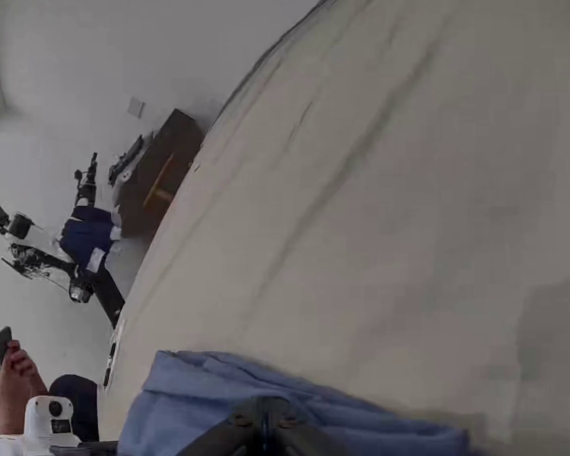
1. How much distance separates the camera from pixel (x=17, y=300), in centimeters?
141.6 cm.
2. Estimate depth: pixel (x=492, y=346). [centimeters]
6.1 cm.
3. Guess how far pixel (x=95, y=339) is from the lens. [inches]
67.2 in.
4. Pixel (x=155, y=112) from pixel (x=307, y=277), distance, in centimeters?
189.7 cm.
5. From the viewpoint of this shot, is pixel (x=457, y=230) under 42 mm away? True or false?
False.
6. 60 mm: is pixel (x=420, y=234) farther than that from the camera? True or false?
True.
